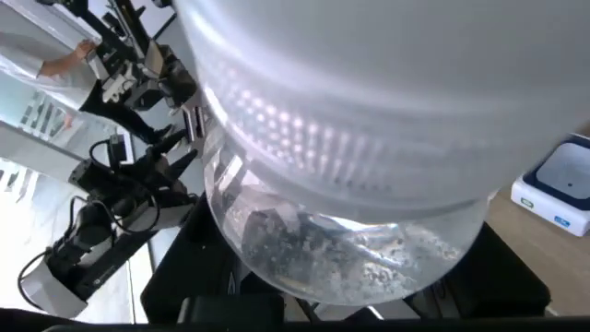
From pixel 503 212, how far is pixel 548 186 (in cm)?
7.1

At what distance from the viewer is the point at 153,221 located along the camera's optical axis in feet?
2.087

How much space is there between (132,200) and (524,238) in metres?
0.698

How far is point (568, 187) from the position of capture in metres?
0.432

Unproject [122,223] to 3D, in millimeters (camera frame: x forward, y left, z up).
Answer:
(612, 353, -120)

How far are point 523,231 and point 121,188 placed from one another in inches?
27.93

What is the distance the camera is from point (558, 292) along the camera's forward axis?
15.72 inches

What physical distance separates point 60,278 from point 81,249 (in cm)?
7.8

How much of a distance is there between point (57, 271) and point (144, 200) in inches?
8.82

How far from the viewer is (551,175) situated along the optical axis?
45.0cm

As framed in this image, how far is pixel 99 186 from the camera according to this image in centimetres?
56.9

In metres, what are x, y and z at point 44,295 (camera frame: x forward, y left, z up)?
(0.589, 0.494, -0.258)

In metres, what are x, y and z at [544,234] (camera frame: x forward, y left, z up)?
(0.446, -0.371, -0.104)

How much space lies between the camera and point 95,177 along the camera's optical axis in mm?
562

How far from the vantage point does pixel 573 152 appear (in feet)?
1.484

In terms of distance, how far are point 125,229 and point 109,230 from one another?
3.3 centimetres

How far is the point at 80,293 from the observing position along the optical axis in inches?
24.76

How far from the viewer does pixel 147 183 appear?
627 mm
